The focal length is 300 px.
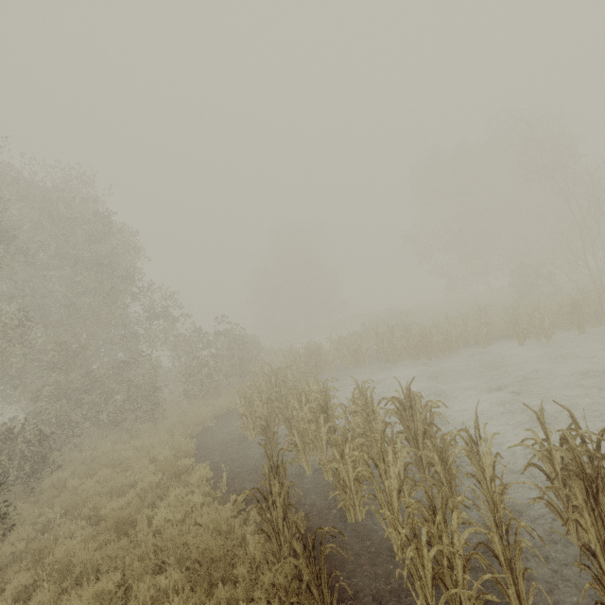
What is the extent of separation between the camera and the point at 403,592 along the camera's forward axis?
3943 millimetres

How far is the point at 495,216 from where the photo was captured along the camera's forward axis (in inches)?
1265

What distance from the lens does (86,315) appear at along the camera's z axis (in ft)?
46.0

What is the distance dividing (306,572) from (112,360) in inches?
735

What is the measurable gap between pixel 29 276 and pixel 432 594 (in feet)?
55.1

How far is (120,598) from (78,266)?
13970 millimetres

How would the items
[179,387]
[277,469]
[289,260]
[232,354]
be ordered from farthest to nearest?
[289,260] → [179,387] → [232,354] → [277,469]

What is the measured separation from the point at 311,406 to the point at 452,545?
4720 mm

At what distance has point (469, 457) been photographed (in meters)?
4.46

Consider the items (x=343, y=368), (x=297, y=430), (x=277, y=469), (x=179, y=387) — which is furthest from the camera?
(x=179, y=387)

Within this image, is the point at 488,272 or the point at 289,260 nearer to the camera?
the point at 488,272

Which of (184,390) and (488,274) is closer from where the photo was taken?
(184,390)

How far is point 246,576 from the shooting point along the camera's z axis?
436cm

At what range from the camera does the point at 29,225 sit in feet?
40.5

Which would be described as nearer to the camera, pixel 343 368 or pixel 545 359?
pixel 545 359

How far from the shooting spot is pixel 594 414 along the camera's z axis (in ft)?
23.0

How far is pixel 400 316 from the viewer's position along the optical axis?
2595 centimetres

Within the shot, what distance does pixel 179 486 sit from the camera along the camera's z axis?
759cm

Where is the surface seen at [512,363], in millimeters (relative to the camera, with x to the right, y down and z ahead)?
(8132, 2357, 11695)

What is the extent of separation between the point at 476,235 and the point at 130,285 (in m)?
33.4

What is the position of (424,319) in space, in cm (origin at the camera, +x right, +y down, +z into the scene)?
(1100, 157, 2719)
